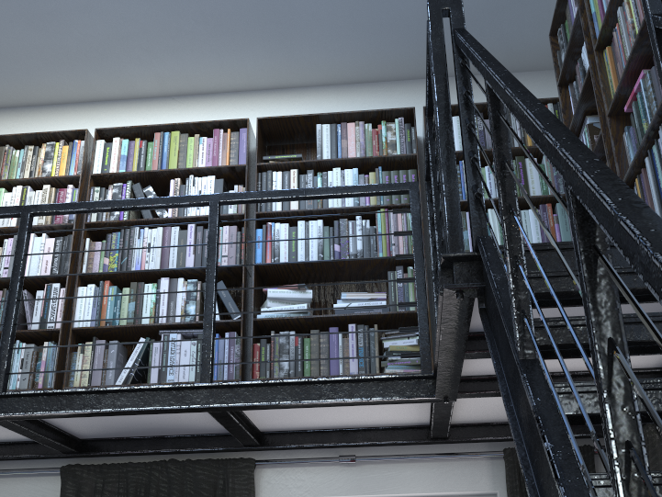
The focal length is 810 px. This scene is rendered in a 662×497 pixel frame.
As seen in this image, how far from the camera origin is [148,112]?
15.9 ft

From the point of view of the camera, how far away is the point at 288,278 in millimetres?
4221

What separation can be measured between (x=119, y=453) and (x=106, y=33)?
2167 mm

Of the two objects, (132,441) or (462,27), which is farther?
(132,441)

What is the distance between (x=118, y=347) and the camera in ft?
13.1

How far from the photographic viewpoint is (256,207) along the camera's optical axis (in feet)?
13.8

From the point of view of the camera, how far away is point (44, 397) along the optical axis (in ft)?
10.5

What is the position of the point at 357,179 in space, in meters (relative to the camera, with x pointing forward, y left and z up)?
(4.21, -0.14, 0.36)

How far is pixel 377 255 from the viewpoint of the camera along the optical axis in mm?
4028

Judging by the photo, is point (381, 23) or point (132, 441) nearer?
point (132, 441)

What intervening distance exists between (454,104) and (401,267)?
38.0 inches

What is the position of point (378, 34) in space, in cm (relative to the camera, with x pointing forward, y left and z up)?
(436, -26, 115)

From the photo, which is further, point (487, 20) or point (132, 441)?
point (487, 20)

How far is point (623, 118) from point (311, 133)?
205 centimetres

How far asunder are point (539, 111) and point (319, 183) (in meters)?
3.10

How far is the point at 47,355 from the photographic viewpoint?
3.99 metres

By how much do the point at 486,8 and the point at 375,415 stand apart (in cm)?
214

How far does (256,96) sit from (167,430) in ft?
6.63

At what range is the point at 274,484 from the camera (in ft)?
12.8

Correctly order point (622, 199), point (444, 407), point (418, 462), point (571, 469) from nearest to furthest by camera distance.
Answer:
point (622, 199) → point (571, 469) → point (444, 407) → point (418, 462)

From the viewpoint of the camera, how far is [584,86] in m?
3.18

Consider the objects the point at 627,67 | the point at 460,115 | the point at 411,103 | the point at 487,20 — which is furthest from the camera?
the point at 411,103

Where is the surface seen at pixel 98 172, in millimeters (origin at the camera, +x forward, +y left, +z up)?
(4377, 1248, 410)
